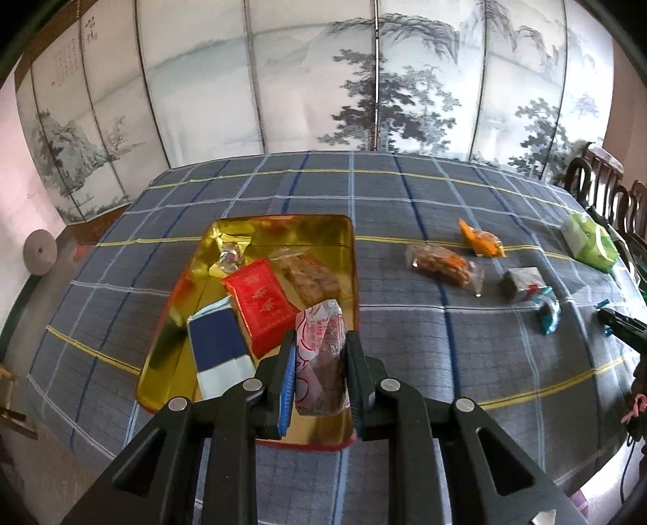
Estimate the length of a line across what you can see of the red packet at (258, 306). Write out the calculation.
True span ≈ 5.1 cm
Edges: (241, 318), (284, 291)
Span in the image = √((284 − 241)² + (318 − 291)²) = 51 px
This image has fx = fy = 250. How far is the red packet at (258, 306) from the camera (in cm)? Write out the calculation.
Depth = focal length × true span ÷ span in the image = 250 × 5.1 ÷ 51 = 25.0 cm
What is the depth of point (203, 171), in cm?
53.9
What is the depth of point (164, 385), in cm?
18.1
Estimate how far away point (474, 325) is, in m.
0.226
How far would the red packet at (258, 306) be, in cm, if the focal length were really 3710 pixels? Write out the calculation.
Depth = focal length × true span ÷ span in the image = 3710 × 5.1 ÷ 51 = 371.0 cm
